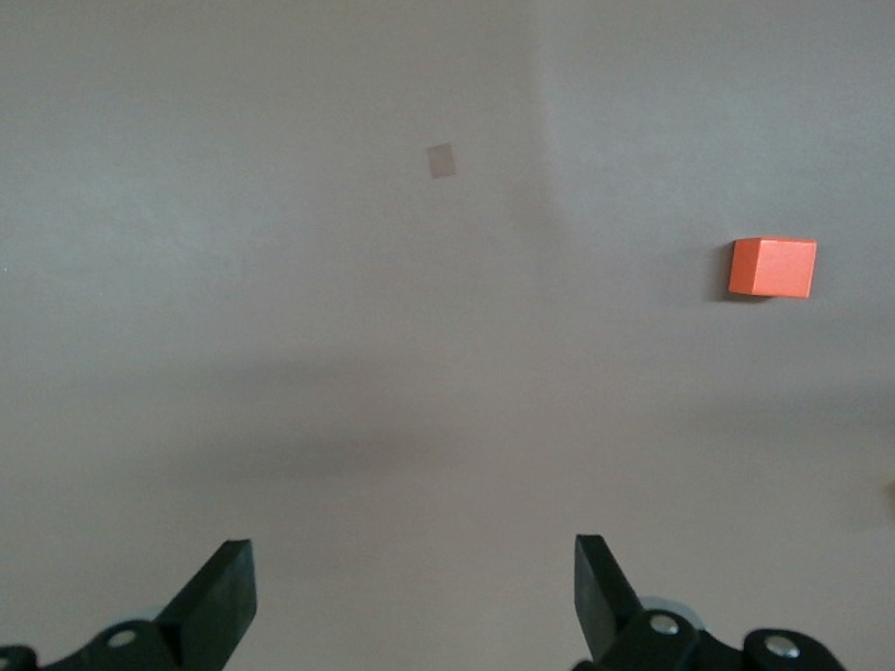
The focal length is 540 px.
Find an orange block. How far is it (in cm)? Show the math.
Position in the image: (772, 266)
Edge pixels: (771, 294), (774, 237)
Apparent size = sqrt((774 - 771)^2 + (294 - 237)^2) = 57 px
True size ≈ 4.9 cm
Depth = focal length * true size / apparent size = 540 * 4.9 / 57 = 46.4 cm
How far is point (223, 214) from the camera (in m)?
0.53
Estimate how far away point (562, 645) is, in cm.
57.2
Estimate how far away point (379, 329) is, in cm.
53.4
